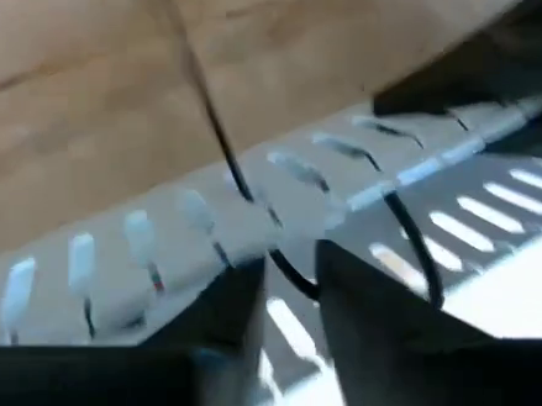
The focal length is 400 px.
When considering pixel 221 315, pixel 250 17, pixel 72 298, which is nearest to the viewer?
pixel 221 315

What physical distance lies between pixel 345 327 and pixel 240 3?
8.9cm

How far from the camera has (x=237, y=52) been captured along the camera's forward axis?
115mm

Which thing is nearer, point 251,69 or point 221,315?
point 221,315

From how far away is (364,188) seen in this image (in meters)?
0.097

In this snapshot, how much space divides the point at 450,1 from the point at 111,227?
0.135m

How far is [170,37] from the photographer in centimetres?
10.6

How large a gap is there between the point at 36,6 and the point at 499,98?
119 mm

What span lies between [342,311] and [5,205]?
91mm

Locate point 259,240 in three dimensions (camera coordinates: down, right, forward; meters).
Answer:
(0.008, -0.003, 0.091)

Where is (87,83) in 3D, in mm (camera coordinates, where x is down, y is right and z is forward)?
(-31, -47, 102)

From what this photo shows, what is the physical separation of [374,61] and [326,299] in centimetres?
8.4

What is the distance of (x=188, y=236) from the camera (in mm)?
97

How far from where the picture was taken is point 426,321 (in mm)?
65

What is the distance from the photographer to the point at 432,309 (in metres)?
0.069

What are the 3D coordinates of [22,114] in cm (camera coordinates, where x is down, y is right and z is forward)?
(-2.2, -6.2, 9.8)

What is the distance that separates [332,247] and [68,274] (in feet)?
0.207

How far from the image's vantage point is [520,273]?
9.19 inches

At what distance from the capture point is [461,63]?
0.354ft

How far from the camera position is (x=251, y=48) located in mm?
116

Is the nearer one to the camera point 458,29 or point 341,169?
point 341,169

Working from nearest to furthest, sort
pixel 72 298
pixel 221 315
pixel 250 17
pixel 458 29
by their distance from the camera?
pixel 221 315, pixel 72 298, pixel 250 17, pixel 458 29

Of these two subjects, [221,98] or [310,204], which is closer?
[310,204]
